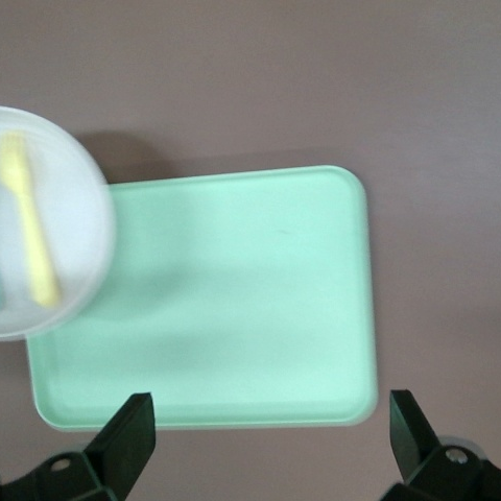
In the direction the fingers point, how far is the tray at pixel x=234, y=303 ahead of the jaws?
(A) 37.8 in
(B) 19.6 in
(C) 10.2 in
C

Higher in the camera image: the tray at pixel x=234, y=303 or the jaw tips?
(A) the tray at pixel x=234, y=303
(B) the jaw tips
A

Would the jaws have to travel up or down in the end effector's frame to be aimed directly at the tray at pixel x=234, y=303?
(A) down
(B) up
A

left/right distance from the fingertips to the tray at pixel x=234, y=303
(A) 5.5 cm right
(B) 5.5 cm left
B

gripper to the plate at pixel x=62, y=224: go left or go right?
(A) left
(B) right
A

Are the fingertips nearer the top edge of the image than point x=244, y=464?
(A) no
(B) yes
B

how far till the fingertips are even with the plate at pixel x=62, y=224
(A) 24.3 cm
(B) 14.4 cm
A

